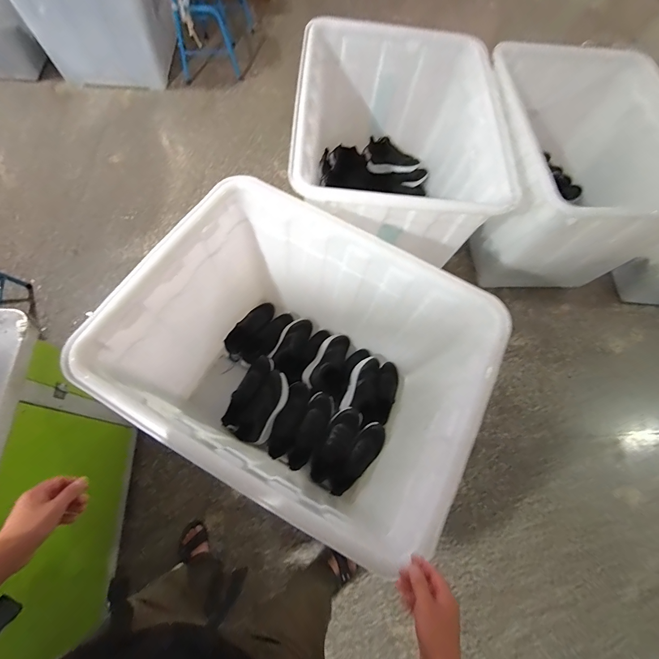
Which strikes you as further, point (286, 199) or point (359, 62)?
point (359, 62)

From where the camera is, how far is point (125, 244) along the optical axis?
1.649 m

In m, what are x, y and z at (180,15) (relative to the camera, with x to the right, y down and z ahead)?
(-0.864, -1.821, 1.922)

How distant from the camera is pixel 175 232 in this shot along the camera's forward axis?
95.2 centimetres

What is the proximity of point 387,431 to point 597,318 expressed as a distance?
3.976ft

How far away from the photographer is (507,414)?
1.480m

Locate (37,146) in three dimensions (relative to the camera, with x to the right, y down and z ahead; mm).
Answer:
(-1568, -983, 1779)

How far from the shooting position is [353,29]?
1.451 metres

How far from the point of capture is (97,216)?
66.46 inches

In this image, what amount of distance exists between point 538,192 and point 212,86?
2.157 m

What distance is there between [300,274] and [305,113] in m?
0.562

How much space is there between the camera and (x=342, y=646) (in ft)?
3.894

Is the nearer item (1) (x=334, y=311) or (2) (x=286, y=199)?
(2) (x=286, y=199)

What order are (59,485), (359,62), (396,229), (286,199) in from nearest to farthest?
(59,485), (286,199), (396,229), (359,62)

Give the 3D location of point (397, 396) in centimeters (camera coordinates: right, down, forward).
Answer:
(30.3, 29.9, 148.1)

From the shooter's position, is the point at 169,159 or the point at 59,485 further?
the point at 169,159

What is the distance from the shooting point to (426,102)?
1.626 metres

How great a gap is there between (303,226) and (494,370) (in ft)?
2.301

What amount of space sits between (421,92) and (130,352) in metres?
1.709

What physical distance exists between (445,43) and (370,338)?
1.334 metres

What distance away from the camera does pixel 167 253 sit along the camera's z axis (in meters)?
0.932

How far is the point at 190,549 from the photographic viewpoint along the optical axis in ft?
3.939

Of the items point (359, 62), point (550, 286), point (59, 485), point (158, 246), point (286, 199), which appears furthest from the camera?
point (550, 286)
